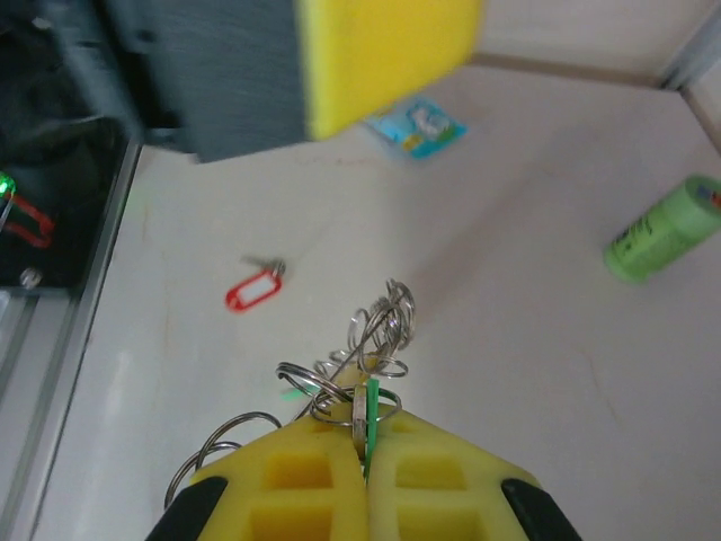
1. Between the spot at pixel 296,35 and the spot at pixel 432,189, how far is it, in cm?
Estimated: 39.7 centimetres.
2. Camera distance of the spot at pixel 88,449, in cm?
Around 29.1 centimetres.
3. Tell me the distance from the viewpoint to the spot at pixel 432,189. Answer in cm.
Maybe 45.9 centimetres.
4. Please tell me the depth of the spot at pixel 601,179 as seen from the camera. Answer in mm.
Looks like 512 millimetres.
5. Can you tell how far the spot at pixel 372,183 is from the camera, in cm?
It's about 45.1 centimetres away.
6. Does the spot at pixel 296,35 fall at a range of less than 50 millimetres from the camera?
no
